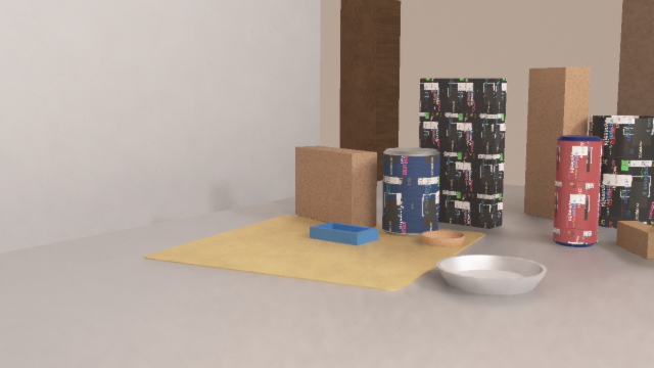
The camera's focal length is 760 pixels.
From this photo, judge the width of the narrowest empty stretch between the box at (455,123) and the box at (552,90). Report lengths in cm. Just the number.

9.9

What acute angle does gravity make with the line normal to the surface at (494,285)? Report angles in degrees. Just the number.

58

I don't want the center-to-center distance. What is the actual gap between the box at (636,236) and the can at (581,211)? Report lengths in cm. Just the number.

2.2

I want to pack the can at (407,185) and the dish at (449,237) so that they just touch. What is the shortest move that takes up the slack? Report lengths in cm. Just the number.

1.7

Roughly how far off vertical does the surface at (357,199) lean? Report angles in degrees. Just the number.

0

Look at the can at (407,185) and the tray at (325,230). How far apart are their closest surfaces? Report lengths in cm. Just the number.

3.4

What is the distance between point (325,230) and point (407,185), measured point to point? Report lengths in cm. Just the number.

12.0

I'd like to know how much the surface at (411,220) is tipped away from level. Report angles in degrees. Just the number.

90

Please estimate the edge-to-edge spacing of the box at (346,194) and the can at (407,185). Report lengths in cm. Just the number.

2.3

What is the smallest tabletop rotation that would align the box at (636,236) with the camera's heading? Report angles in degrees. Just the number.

4

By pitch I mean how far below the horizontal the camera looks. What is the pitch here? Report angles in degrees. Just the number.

7

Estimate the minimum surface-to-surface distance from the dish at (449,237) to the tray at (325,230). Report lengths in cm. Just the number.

5.4

